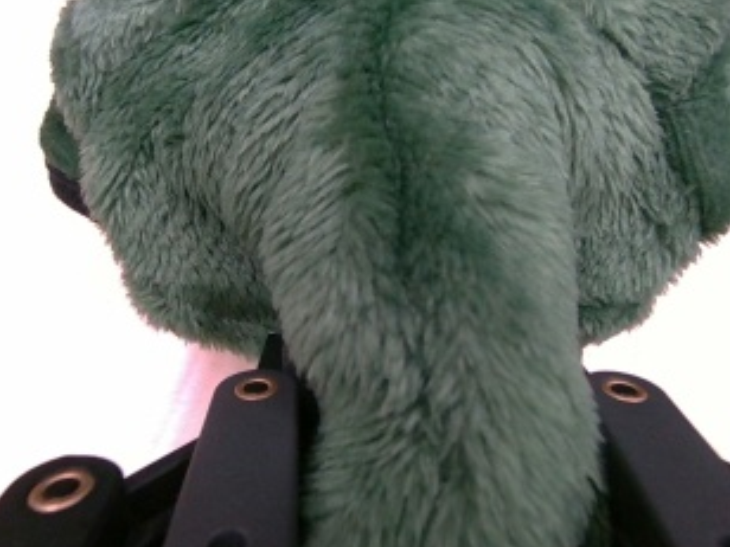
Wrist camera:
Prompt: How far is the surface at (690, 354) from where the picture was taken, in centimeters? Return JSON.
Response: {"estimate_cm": 20.5}

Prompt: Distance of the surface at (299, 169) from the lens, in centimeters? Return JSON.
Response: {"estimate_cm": 7.2}

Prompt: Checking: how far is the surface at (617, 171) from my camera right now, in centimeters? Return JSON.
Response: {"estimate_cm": 8.0}

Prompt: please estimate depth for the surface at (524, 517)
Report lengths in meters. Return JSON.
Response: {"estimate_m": 0.058}

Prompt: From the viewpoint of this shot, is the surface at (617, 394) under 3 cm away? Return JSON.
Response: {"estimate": false}

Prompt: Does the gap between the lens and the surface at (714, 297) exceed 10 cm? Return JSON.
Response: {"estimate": true}

